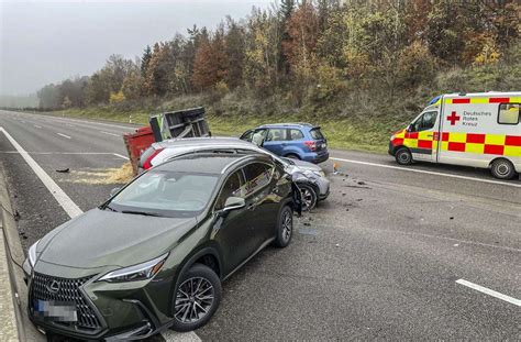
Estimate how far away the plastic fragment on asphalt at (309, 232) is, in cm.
725.6
